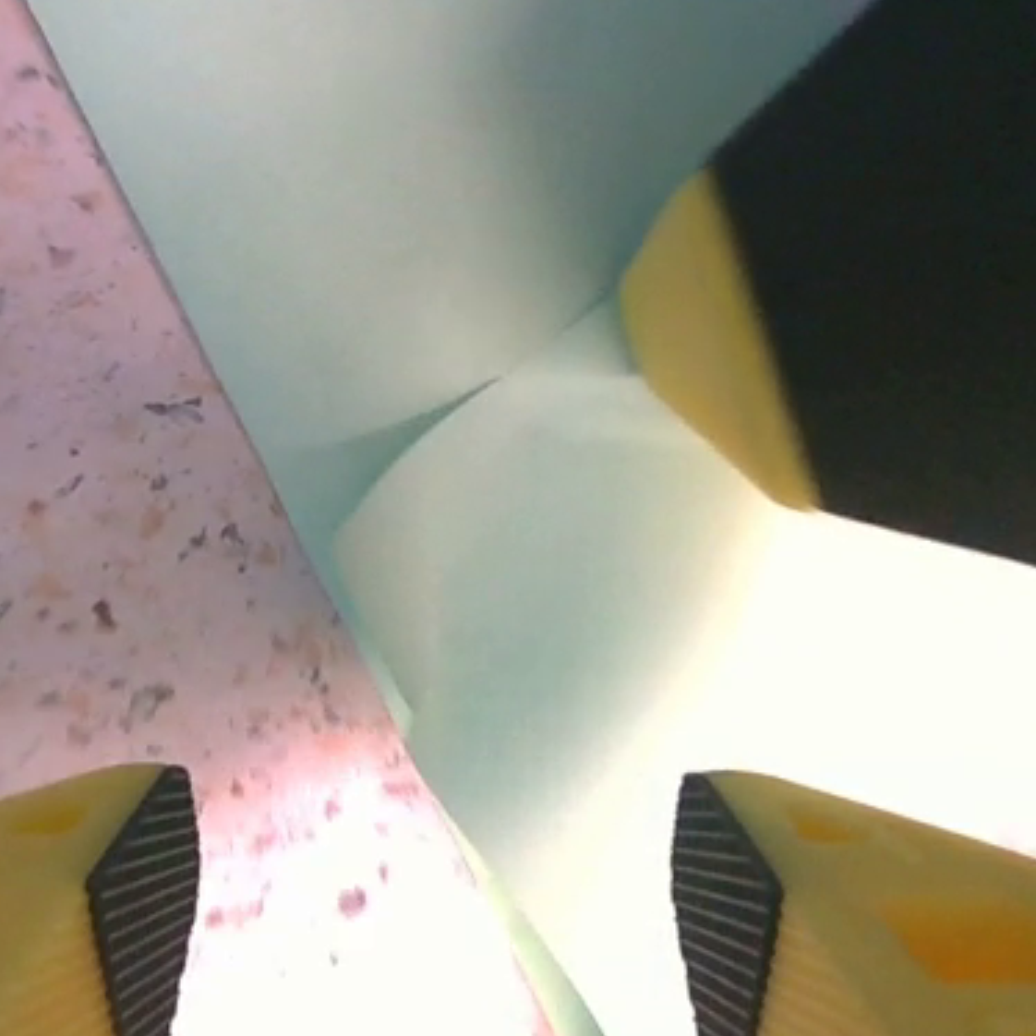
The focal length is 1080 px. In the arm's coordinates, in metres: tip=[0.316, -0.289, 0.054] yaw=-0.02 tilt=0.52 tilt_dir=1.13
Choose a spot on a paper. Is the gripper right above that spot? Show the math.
Paper: pixel (369, 92)
Where the gripper would land: (359, 692)
Gap right in the image ≈ 0.000 m
Gap up in the image ≈ 0.075 m
Image right, in the arm's axes = (cos(yaw), sin(yaw)) = (cos(-0.02), sin(-0.02)) = (1.000, -0.020)
Image up, in the arm's axes = (-sin(yaw), cos(yaw)) = (0.020, 1.000)
Move = gap right × image right + gap up × image up = 0.000 × (1.000, -0.020) + 0.075 × (0.020, 1.000) = (0.002, 0.075) m
Target = tip + move = (0.316, -0.289) + (0.002, 0.075) = (0.318, -0.214) m
Length of the move = √(0.002² + 0.075²) = 0.075 m
Lined up (within 0.02 m)? 0.075 ≥ 0.02, so no
